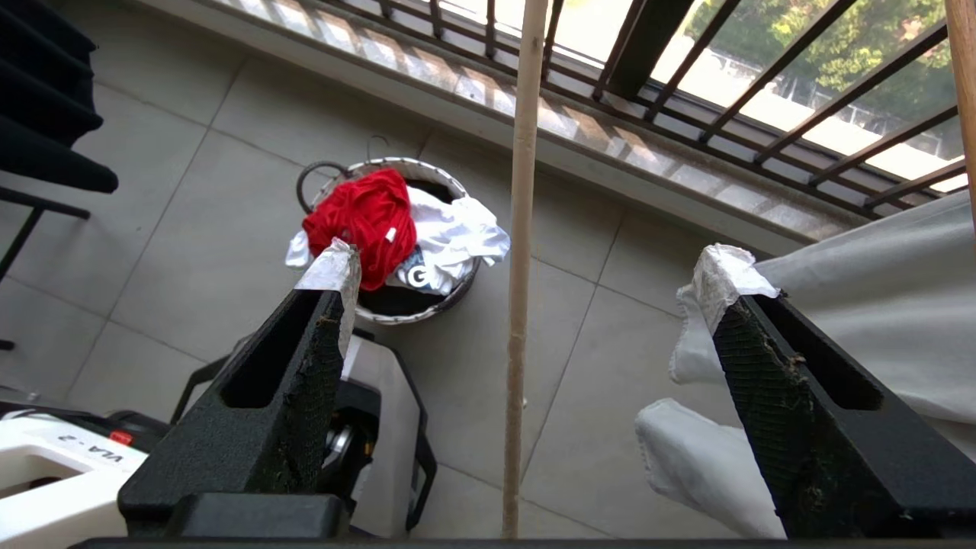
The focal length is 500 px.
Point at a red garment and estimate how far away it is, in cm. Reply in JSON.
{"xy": [364, 210], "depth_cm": 101.5}
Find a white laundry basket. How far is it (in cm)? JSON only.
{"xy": [418, 170], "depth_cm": 112.0}
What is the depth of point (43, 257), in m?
1.47
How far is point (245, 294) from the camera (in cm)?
143.4
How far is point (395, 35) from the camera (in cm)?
119.0
